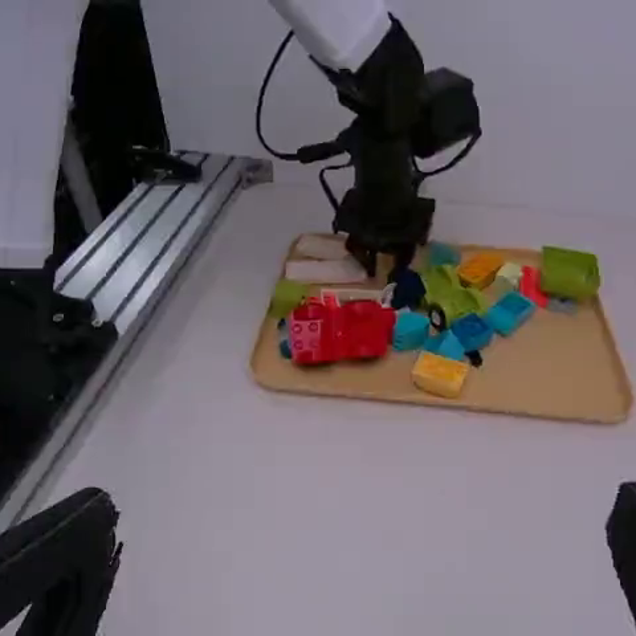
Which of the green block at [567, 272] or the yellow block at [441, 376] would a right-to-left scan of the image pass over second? the yellow block
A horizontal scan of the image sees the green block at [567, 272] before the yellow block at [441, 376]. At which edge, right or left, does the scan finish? left
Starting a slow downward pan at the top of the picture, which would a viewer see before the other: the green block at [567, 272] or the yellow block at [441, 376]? the green block
